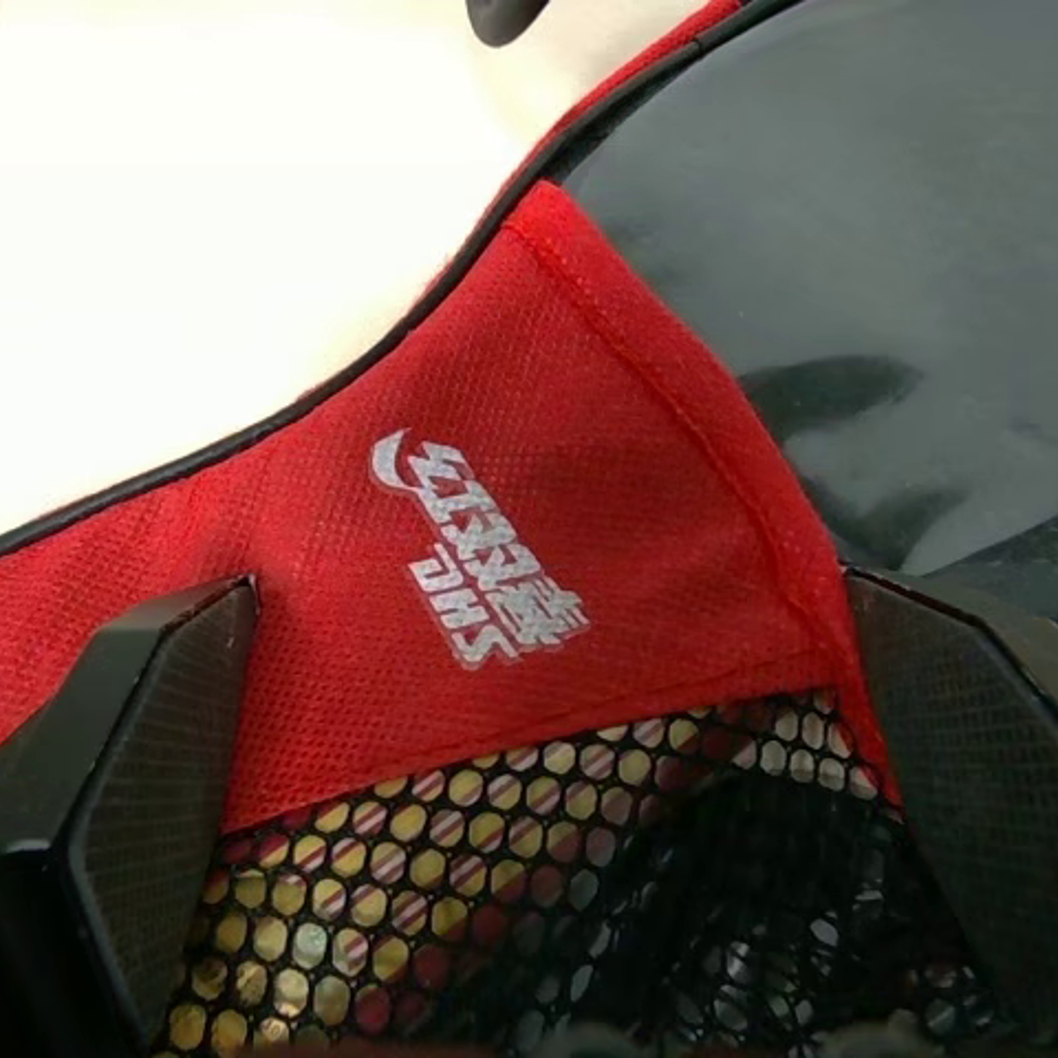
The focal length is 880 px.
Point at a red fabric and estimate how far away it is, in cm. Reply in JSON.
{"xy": [629, 461], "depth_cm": 10.8}
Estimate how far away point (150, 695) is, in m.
0.072
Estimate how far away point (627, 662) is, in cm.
10.1
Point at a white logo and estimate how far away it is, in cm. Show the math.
Pixel: (481, 560)
Edges: (419, 447), (530, 650)
Apparent size = sqrt((530 - 419)**2 + (650 - 447)**2) = 231 px
Actual size ~ 2.9 cm
Distance from the camera = focal length * actual size / apparent size = 880 * 2.9 / 231 = 11.0 cm
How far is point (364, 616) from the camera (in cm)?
10.1
